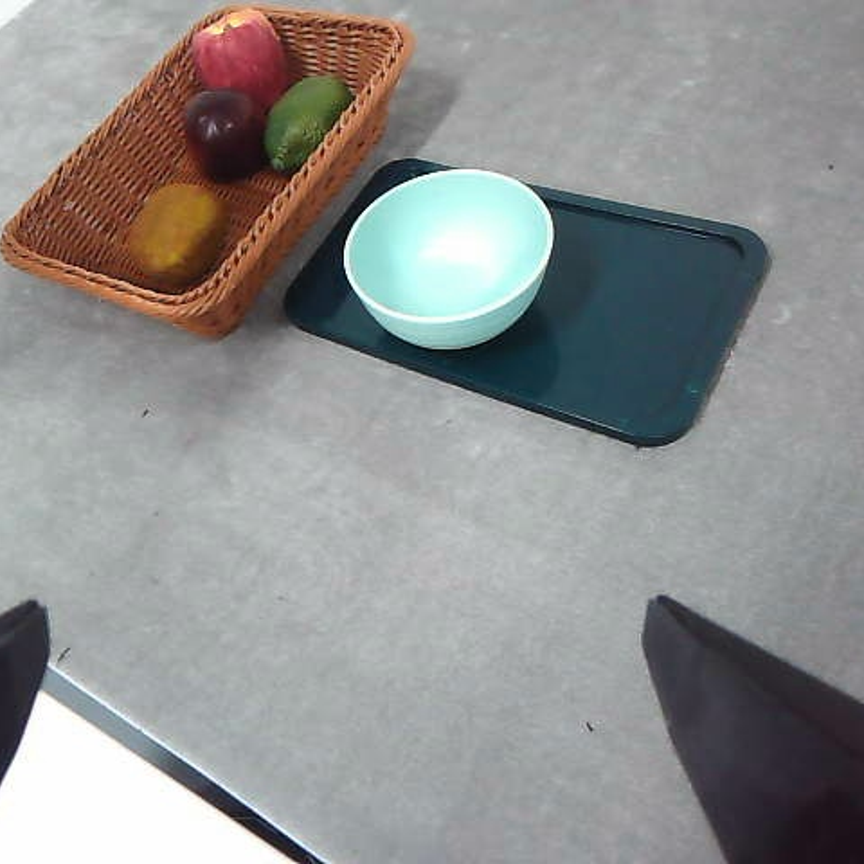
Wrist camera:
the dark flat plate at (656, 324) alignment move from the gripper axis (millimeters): right: 178, down: 41
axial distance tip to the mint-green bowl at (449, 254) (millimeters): 415
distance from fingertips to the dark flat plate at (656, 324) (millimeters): 398
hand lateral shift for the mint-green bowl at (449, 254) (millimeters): right: 65
